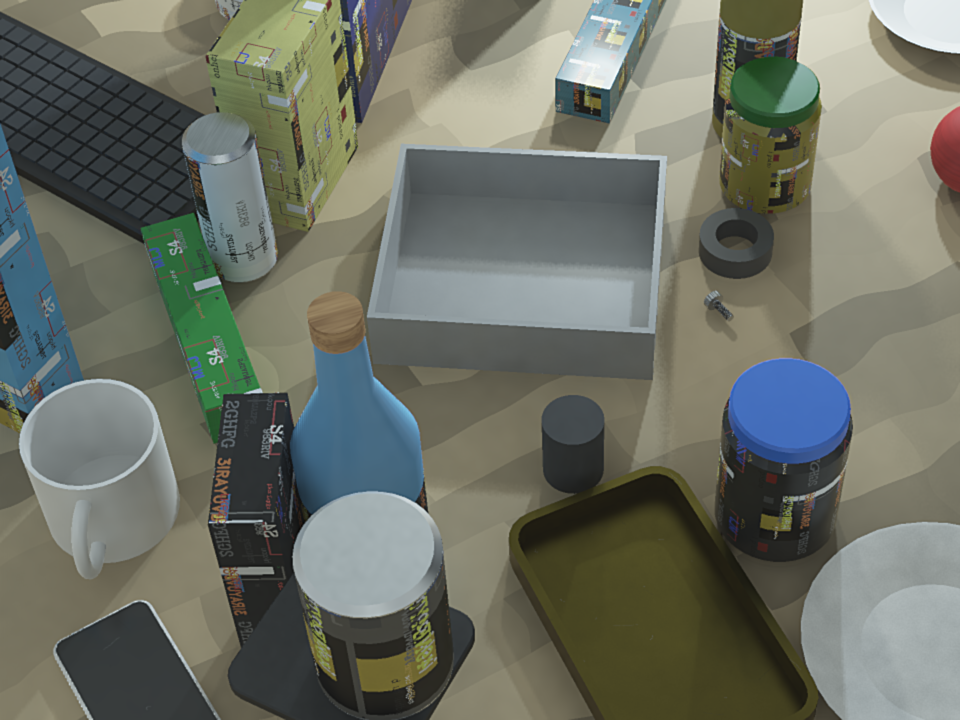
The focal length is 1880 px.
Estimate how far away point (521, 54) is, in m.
1.586
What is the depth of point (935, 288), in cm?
139.9
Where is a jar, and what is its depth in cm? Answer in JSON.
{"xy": [770, 135], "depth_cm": 138.6}
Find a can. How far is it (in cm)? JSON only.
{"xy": [230, 195], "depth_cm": 135.6}
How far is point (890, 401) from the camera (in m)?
1.333
